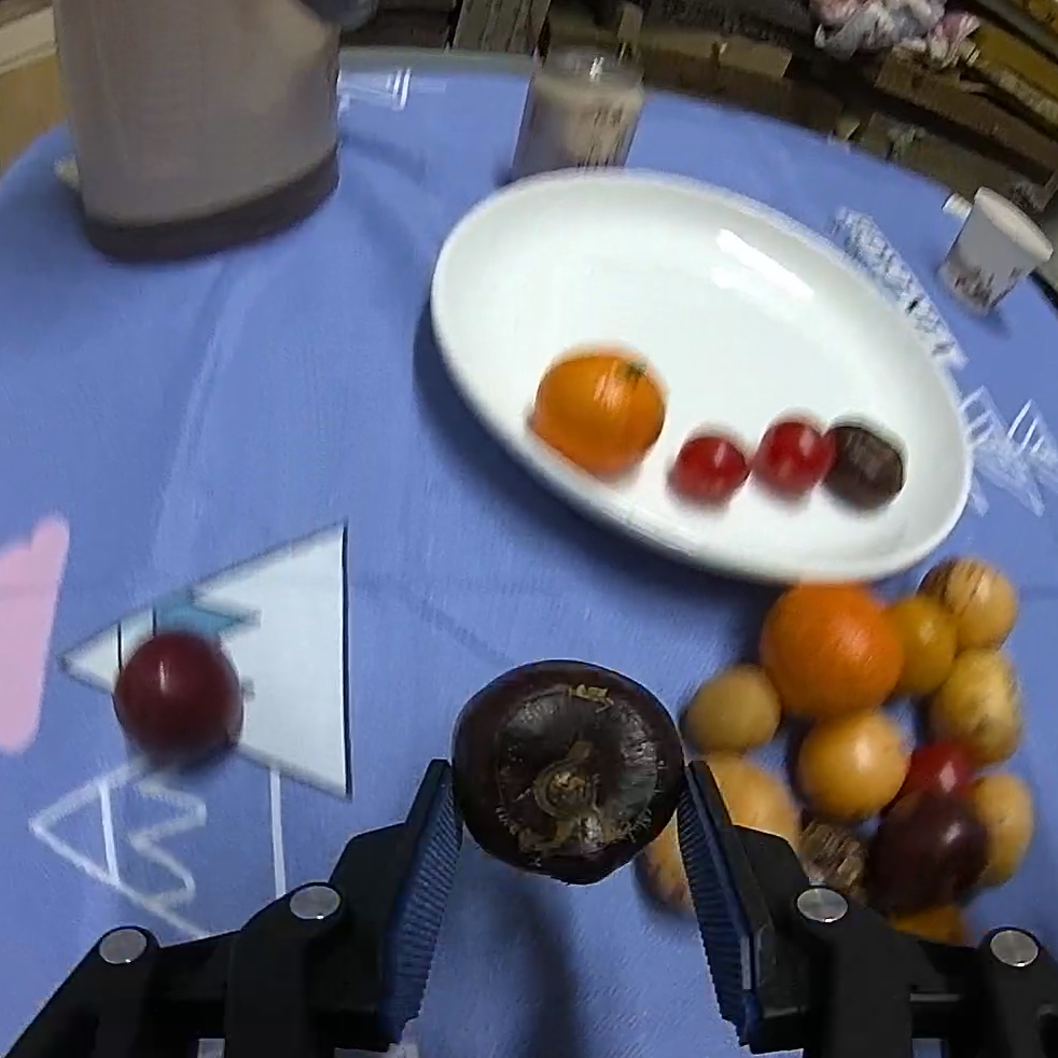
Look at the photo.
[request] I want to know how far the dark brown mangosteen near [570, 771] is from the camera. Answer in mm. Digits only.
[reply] 110
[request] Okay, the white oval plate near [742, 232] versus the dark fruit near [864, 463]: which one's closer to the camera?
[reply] dark fruit
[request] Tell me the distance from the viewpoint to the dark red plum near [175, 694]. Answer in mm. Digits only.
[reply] 157
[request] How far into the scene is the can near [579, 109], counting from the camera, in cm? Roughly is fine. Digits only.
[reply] 28
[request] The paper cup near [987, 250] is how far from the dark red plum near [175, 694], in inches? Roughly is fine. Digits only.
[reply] 22
